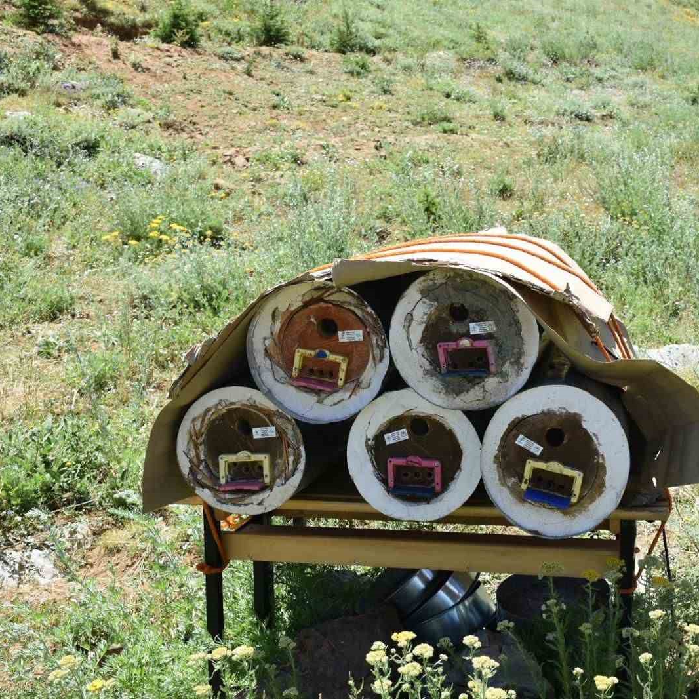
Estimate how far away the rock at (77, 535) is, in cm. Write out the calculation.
Edge pixels: (60, 536), (94, 536)
Real size ~ 16.0 cm
Size in pixels = 94 - 60 = 34 px
Focal length ~ 840 px
Depth = focal length * real size / size in pixels = 840 * 16.0 / 34 = 395.3 cm
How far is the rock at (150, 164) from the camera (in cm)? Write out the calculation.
Edge pixels: (133, 159), (166, 170)
Real size ~ 37.2 cm
Size in pixels = sqrt((166 - 133)**2 + (170 - 159)**2) = 35 px
Depth = focal length * real size / size in pixels = 840 * 37.2 / 35 = 892.8 cm
